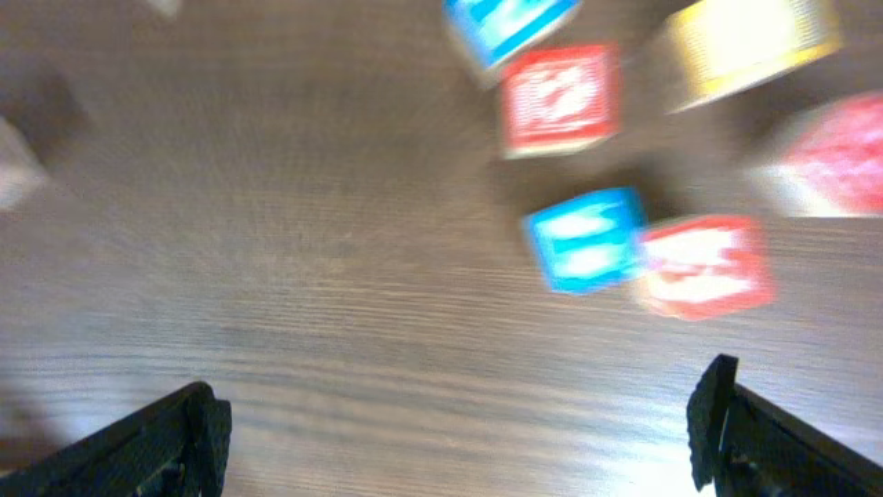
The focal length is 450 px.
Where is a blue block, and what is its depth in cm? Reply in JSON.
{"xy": [587, 232], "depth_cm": 16.1}
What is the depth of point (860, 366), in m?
0.184
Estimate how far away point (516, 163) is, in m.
0.194
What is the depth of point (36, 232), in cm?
22.1
